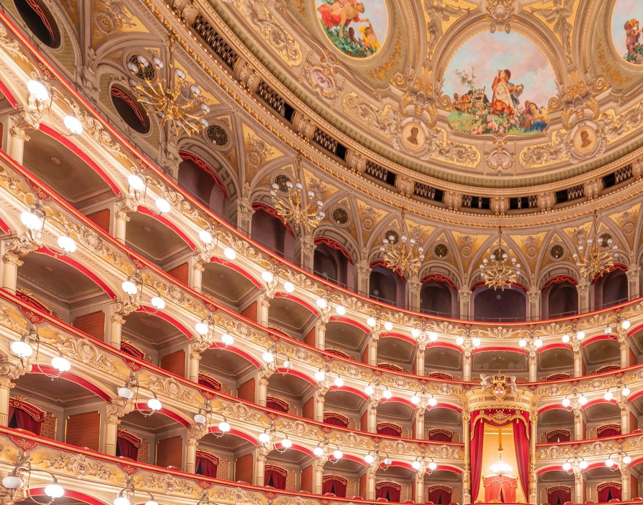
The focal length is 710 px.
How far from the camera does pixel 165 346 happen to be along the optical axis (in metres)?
27.7

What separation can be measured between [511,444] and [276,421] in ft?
37.7

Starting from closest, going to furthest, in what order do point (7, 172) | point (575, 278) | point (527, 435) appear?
1. point (7, 172)
2. point (527, 435)
3. point (575, 278)

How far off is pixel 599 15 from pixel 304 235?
59.8ft

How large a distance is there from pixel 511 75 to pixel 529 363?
1553cm

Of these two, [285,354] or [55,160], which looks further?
[285,354]

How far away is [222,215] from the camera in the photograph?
32781mm

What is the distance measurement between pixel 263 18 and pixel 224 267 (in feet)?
36.7

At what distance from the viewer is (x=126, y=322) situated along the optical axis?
2662 cm

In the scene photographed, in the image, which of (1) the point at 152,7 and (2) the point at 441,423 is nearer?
(1) the point at 152,7

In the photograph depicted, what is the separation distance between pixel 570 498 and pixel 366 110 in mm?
22020

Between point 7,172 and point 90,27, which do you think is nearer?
point 7,172

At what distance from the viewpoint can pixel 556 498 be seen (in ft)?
117

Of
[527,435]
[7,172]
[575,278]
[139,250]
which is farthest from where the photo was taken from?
[575,278]

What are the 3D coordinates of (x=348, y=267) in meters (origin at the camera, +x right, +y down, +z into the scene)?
(1.45, 0.80, 38.09)

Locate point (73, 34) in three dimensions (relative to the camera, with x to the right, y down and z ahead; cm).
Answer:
(-891, -781, 2550)

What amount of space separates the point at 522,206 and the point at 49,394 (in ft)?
91.0

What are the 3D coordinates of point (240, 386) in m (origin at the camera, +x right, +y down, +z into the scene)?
(-3.49, 5.83, 30.80)

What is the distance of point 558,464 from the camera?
1321 inches

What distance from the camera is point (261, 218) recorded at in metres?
34.8

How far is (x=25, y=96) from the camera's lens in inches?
786

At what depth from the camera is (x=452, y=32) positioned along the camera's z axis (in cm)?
3716

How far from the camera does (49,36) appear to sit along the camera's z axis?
80.4ft
